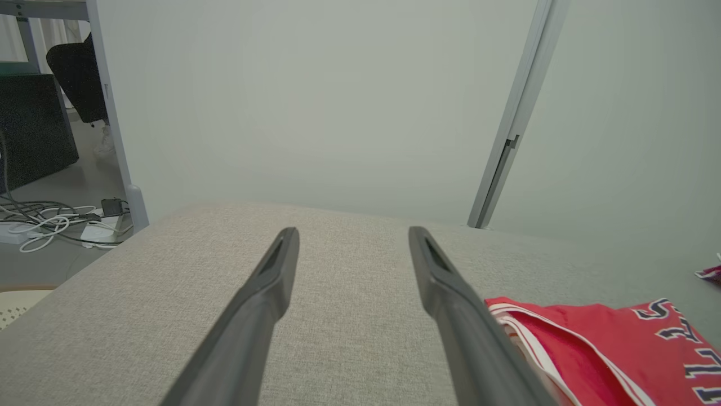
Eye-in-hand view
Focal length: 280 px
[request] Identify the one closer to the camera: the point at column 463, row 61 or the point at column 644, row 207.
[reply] point at column 463, row 61
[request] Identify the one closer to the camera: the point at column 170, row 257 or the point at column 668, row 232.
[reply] point at column 170, row 257
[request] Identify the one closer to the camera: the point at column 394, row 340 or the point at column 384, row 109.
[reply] point at column 394, row 340
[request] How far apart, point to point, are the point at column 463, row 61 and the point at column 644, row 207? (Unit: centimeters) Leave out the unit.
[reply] 66.1
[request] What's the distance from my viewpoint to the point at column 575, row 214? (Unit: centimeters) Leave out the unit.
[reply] 76.1
